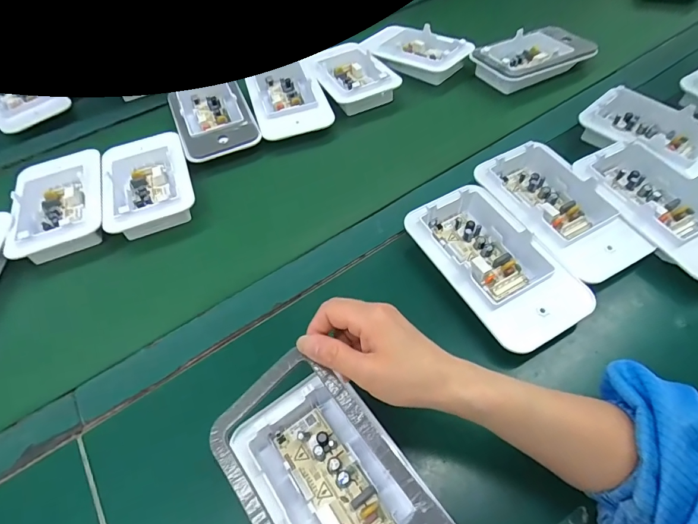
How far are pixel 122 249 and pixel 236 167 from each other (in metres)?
0.17

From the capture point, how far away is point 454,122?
0.59 metres

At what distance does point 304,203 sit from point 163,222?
173 mm

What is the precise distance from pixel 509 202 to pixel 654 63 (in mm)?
402

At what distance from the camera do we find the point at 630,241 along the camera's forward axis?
401 millimetres

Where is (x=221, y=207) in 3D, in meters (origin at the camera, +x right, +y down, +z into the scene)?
(-0.161, -0.069, 0.508)

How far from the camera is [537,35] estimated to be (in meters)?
0.64

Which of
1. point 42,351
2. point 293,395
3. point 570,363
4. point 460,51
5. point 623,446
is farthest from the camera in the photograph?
point 460,51

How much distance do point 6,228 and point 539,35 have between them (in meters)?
0.78

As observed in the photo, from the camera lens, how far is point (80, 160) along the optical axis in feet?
1.76

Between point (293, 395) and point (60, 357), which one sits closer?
point (293, 395)

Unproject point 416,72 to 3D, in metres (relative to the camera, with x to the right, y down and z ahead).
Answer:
(0.108, -0.303, 0.646)

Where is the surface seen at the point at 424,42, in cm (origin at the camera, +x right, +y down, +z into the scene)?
(12.6, -36.8, 67.6)

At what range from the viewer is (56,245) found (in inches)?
17.79

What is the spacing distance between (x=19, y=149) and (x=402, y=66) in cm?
61.3

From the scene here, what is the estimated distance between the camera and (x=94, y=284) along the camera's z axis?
1.500 ft

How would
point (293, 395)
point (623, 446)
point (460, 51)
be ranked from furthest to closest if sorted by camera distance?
point (460, 51) → point (293, 395) → point (623, 446)

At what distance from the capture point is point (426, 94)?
0.63m

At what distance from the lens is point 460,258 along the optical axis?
1.333 feet

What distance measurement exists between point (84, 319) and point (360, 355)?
1.155ft

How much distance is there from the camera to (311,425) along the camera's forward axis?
32.4 cm

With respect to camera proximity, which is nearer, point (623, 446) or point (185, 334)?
point (623, 446)

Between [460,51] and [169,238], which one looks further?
[460,51]
